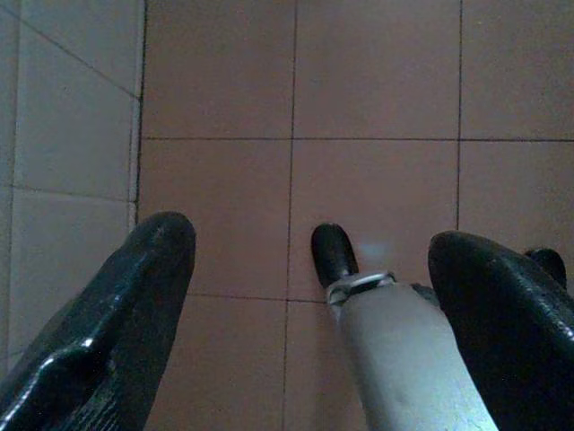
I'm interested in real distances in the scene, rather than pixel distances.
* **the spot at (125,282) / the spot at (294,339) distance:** 649 mm.
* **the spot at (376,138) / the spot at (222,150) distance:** 285 mm.
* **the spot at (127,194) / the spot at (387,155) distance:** 483 mm.
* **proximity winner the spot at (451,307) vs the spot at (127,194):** The spot at (451,307).
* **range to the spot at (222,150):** 691 mm.
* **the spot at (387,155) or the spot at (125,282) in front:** The spot at (125,282).
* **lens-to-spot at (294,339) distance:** 675 mm.
